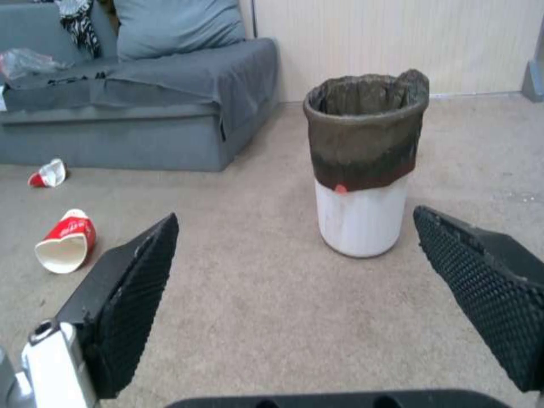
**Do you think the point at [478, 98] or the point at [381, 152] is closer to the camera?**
point at [381, 152]

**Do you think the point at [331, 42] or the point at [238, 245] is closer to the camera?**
point at [238, 245]

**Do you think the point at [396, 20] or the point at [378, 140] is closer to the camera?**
point at [378, 140]

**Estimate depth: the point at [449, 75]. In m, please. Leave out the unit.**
1.41

